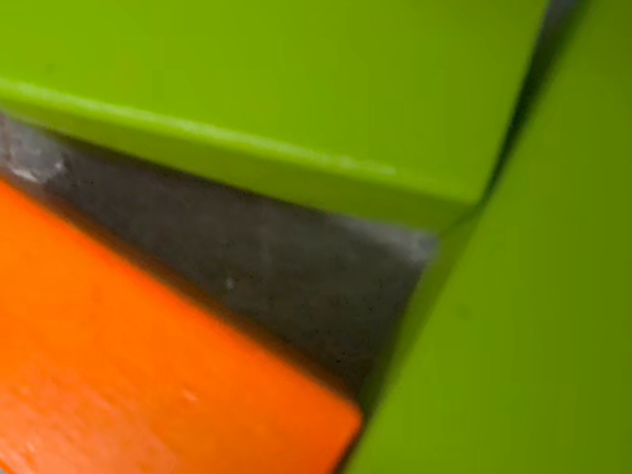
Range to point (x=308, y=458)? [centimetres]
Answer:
7.6 centimetres.
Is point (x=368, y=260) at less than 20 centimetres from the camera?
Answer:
Yep.
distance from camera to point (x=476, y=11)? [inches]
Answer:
3.1 inches.
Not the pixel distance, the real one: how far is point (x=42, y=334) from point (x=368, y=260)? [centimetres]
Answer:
5.0 centimetres.
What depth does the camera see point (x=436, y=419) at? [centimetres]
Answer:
7.6 centimetres.
